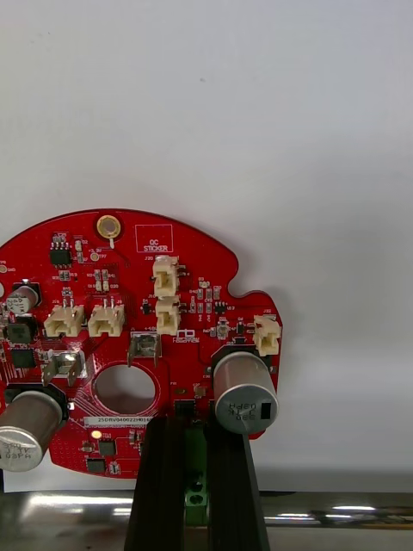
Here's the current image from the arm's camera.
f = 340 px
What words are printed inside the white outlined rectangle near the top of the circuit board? QC STICKER
Which is the more distant of the surface at x=386, y=70 and the surface at x=288, y=362? the surface at x=288, y=362
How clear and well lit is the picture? The scene is fairly evenly lit, but the image is slightly soft and grainy.
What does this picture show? A red circuit board with white connectors and silver cylindrical components lies on a pale surface, with dark gripper fingers reaching in from the bottom.
Range to the round red circuit board at x=137, y=345 (centimeters)? 9.8 centimetres
